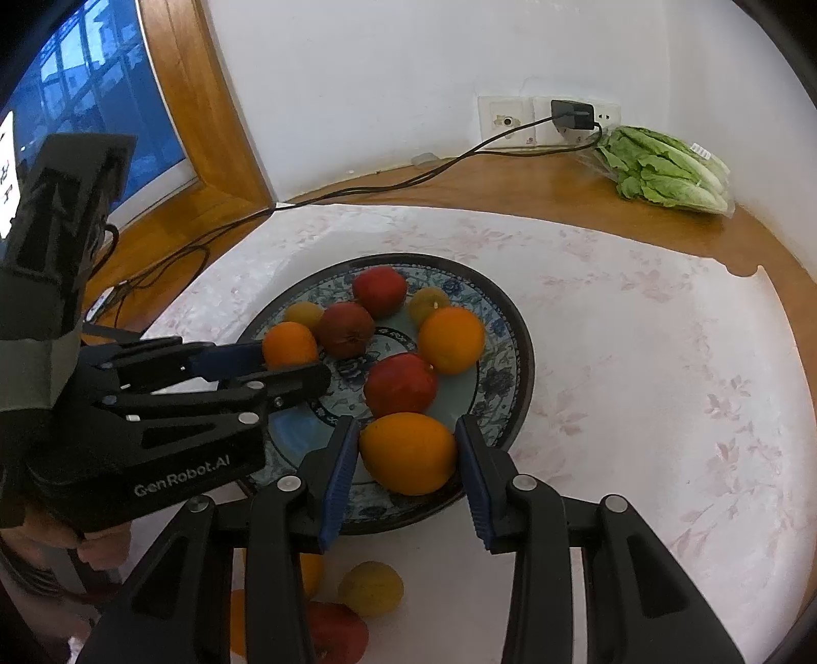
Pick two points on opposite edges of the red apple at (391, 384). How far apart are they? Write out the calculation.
True size ≈ 3.1 cm
Edge pixels: (364, 388), (437, 380)
Apparent size = √((437 - 364)² + (388 - 380)²) = 73 px
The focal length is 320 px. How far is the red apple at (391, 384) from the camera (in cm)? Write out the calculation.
Depth = focal length × true size / apparent size = 320 × 3.1 / 73 = 13.6 cm
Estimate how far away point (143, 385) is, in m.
0.115
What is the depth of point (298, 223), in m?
0.340
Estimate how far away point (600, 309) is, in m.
0.174
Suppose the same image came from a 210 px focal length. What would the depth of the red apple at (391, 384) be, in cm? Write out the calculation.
Depth = focal length × true size / apparent size = 210 × 3.1 / 73 = 8.9 cm
